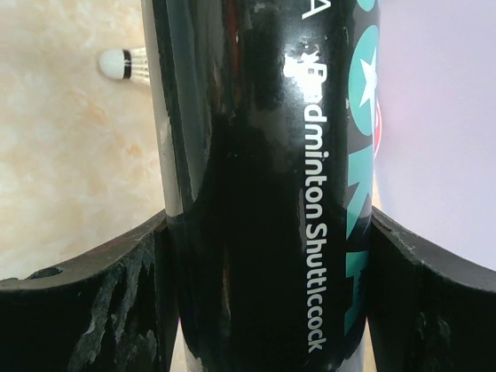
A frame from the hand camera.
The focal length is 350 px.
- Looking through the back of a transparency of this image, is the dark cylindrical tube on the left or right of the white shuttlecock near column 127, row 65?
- left
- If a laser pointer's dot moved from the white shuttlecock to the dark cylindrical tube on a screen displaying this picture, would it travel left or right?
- right
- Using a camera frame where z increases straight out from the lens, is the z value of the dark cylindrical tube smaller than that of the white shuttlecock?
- yes
